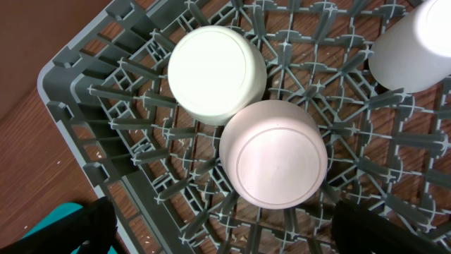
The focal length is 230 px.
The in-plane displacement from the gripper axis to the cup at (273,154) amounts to 46 mm to the right and 44 mm down.
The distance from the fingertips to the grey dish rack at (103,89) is 265 mm.
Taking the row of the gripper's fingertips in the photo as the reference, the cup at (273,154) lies above it.
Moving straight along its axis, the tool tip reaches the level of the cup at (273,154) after 115 mm.
